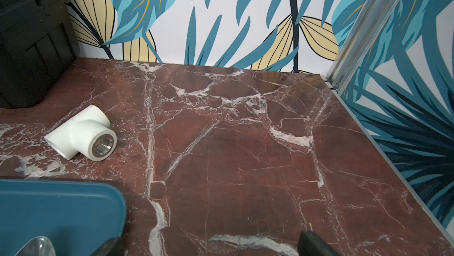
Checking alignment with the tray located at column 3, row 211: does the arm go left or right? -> Going by the photo, left.
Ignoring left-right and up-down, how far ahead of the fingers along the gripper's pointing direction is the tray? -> Still 6.2 cm.
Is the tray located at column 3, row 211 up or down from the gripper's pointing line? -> Go down.
